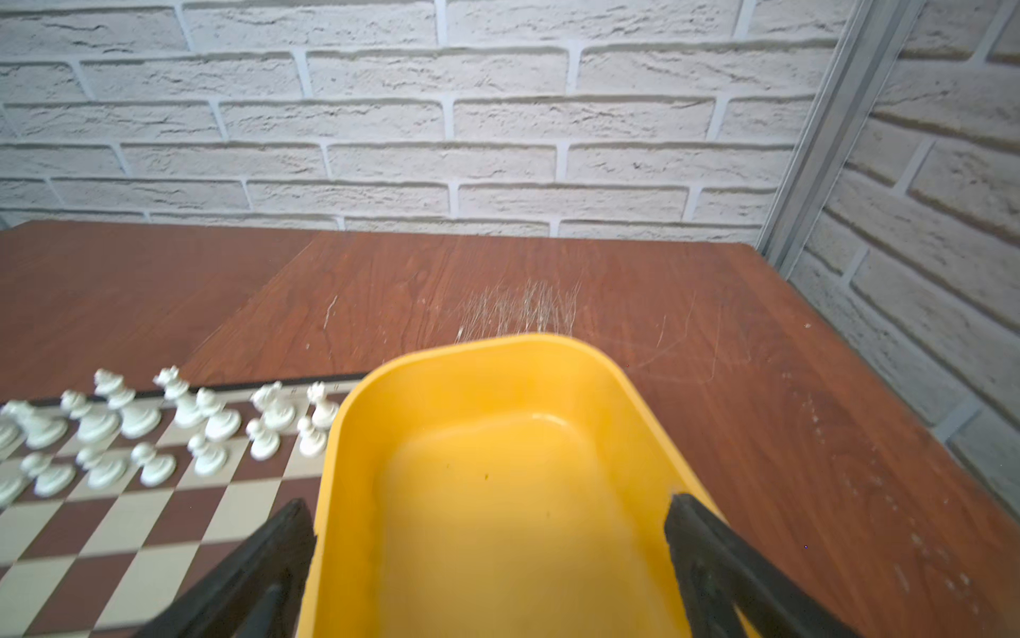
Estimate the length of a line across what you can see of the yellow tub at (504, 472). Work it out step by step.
Actual size ≈ 16.7 cm
Edge pixels: (321, 486), (701, 486)
Size in the image = 701 − 321 = 380 px
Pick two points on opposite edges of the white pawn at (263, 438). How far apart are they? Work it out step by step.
Actual size ≈ 2.4 cm
Edge pixels: (260, 420), (267, 458)
Size in the image = √((267 − 260)² + (458 − 420)²) = 39 px
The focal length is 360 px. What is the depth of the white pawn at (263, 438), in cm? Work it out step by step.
Distance from the camera = focal length × actual size / size in the image = 360 × 2.4 / 39 = 22.2 cm
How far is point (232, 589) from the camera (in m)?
0.06
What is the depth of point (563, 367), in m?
0.24
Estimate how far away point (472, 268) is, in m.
0.44
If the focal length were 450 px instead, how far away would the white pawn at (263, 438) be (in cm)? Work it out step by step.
Distance from the camera = focal length × actual size / size in the image = 450 × 2.4 / 39 = 27.7 cm
